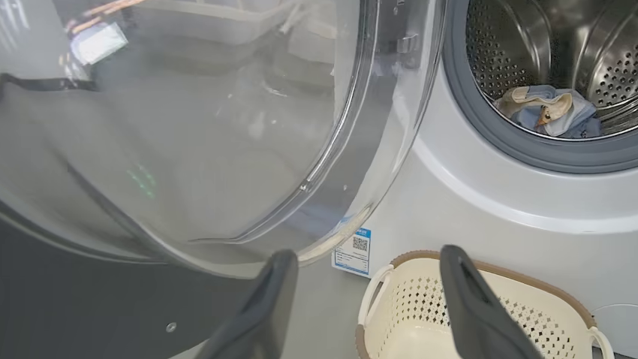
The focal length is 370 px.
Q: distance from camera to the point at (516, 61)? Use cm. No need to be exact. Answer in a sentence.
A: From the lens, the point at (516, 61) is about 65 centimetres away.
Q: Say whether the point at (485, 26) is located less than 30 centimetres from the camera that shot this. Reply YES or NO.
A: NO.
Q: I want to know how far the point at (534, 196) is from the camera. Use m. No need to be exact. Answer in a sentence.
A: Along the camera's viewing axis, the point at (534, 196) is 0.43 metres out.
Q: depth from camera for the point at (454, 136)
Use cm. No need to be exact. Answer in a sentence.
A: Relative to the camera, the point at (454, 136) sits at a depth of 44 centimetres.
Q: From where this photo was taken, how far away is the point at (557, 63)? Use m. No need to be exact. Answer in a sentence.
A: The point at (557, 63) lies at roughly 0.61 metres from the camera.
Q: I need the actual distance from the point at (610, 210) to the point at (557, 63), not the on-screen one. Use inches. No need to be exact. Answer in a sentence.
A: Measured in 3D, the distance from the point at (610, 210) to the point at (557, 63) is 14 inches.
